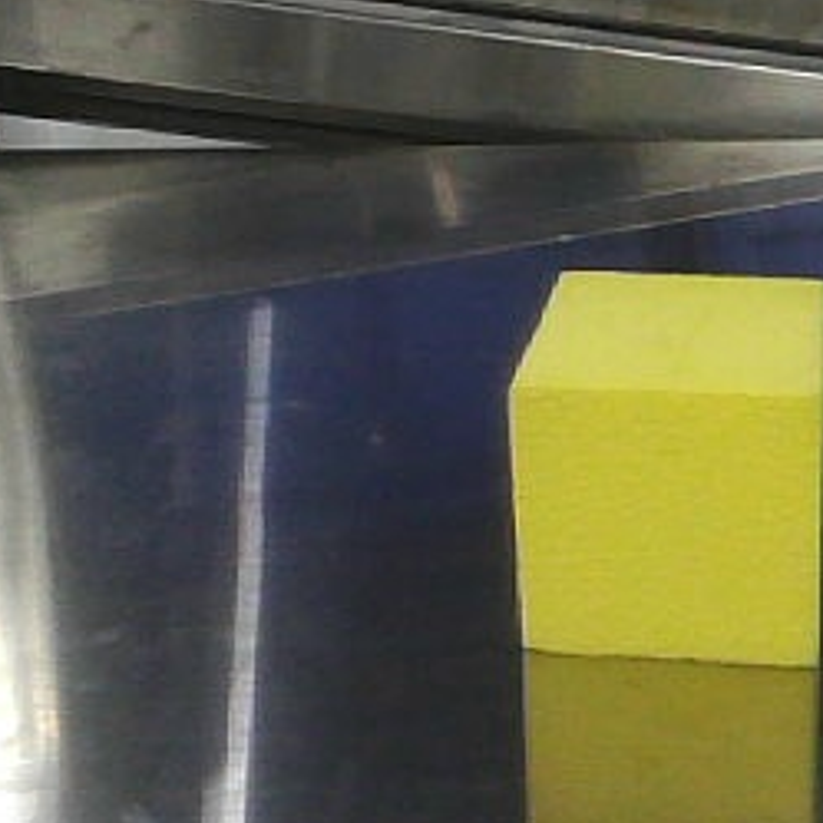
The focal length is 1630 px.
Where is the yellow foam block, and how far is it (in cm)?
(669, 428), 30.7 cm
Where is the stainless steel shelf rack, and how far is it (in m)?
(226, 176), 0.680 m
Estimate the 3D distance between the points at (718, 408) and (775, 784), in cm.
8.3
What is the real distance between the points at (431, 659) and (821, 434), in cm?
9.4
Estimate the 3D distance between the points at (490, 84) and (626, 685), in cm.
38.9
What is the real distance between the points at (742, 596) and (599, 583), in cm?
2.8
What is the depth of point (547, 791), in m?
0.341
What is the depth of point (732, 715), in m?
0.327
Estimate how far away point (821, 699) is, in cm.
32.4
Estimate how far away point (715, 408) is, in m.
0.306
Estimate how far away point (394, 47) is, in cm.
65.6
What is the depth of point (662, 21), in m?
0.698
